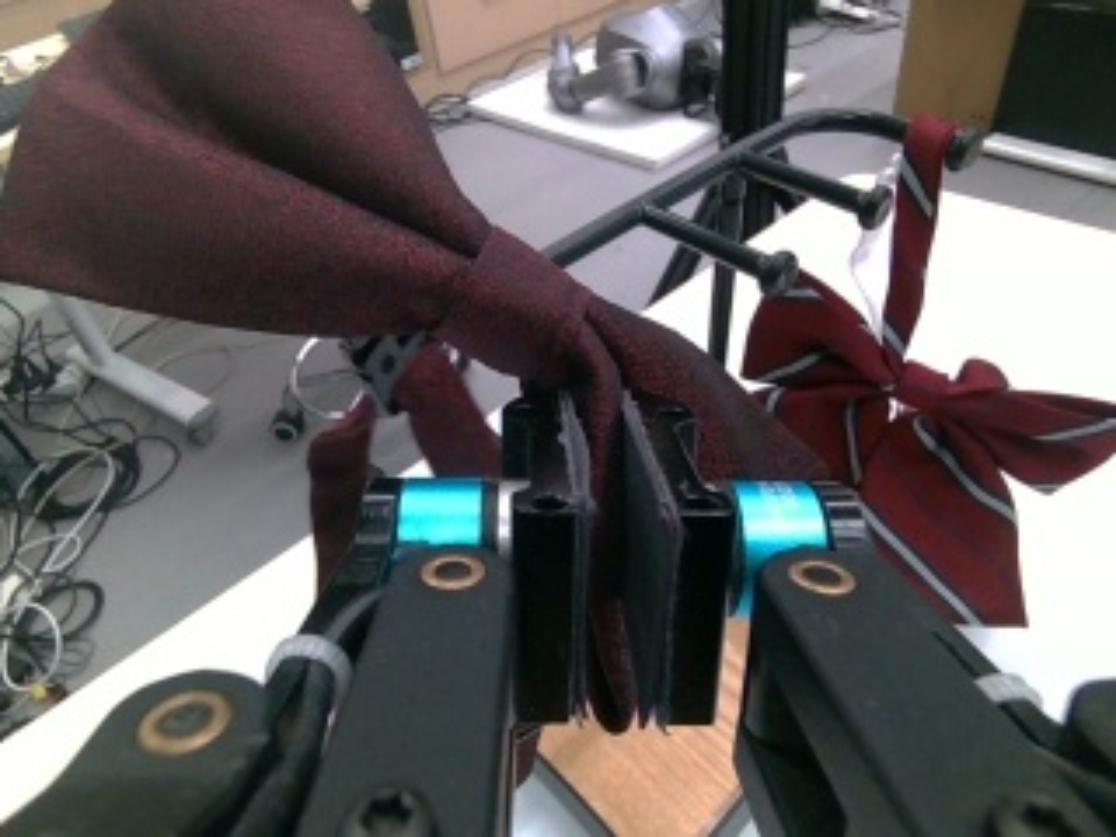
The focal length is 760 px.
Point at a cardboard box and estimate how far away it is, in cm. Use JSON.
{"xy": [929, 92], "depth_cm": 197.6}
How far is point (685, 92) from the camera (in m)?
2.243
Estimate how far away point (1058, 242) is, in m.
0.531
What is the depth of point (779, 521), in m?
0.078
